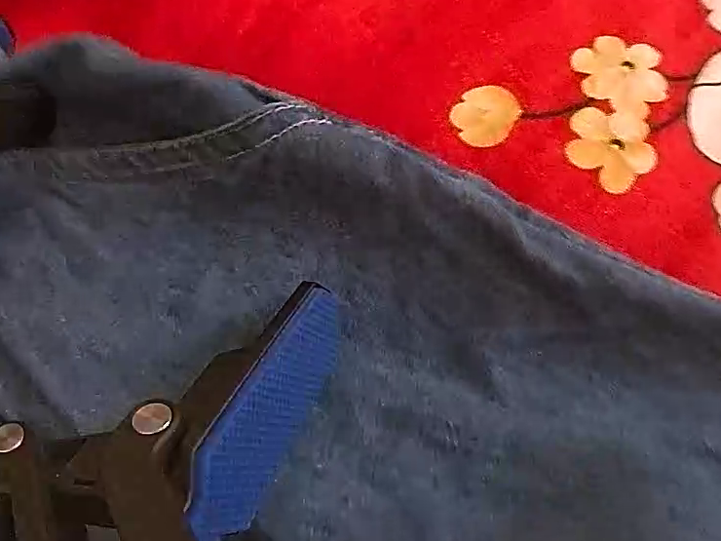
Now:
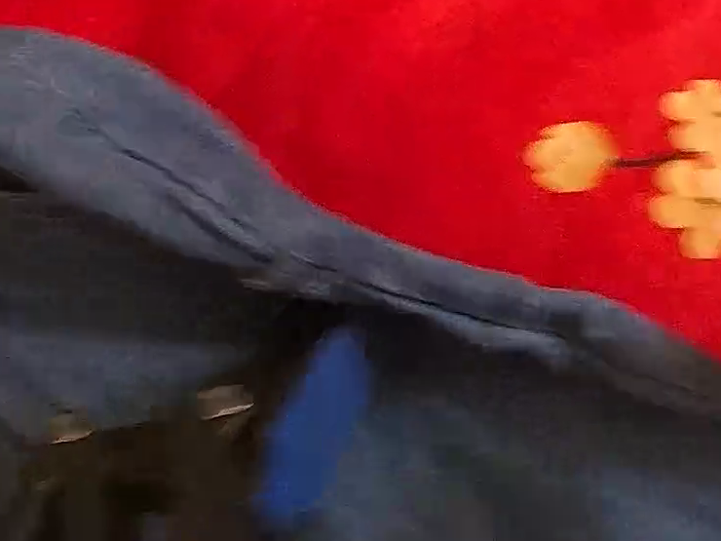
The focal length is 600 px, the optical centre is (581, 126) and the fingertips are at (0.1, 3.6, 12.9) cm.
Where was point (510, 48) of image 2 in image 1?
[425, 28]
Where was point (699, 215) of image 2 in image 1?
[609, 155]
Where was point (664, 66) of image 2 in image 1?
[570, 28]
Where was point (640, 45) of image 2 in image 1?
[548, 12]
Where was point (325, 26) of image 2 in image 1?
[255, 30]
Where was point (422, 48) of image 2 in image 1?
[344, 37]
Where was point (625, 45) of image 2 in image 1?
[533, 13]
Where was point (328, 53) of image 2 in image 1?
[262, 51]
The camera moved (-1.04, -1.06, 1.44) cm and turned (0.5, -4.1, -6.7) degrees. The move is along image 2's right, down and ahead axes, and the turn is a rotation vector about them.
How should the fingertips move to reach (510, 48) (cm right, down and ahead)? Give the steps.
Same point in image 1: (425, 28)
Lens distortion: too large to triangulate
Depth by eye: about 15.2 cm
Right of the camera = (x - centre x) * depth / focal length = (510 - 581) * 15.2 / 600 = -1.8 cm
Down from the camera = (y - centre y) * depth / focal length = (48 - 126) * 15.2 / 600 = -2.0 cm
From the fingertips = (right, down, depth) - fingertips = (-1.8, -2.0, 15.2) - (0.1, 3.6, 12.9) = (-1.9, -5.6, 2.3) cm
If I closed now, would that point be between the fingertips? no
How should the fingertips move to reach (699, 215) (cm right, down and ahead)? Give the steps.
Same point in image 1: (609, 155)
Lens distortion: small
With the camera's turn undone = (609, 155) rotated by (-0.5, 4.1, 6.7) degrees = (648, 166)
Parallax in x = 648 - 699 = -51 px
Pixels from centre = 648 - 581 = 67 px
Depth = (focal length * move right - pixels from centre * move ahead) / parallax = (600 * (-1.04) - 67 * 1.44) / (-51) = (-624 - 96.48) / (-51) = -720.48 / (-51) = 14.1 cm
Right of the camera = (x - centre x) * depth / focal length = (699 - 581) * 14.1 / 600 = 2.8 cm
Down from the camera = (y - centre y) * depth / focal length = (215 - 126) * 14.1 / 600 = 2.1 cm
From the fingertips = (right, down, depth) - fingertips = (2.8, 2.1, 14.1) - (0.1, 3.6, 12.9) = (2.7, -1.5, 1.2) cm
If I closed now, would that point be between the fingertips? no
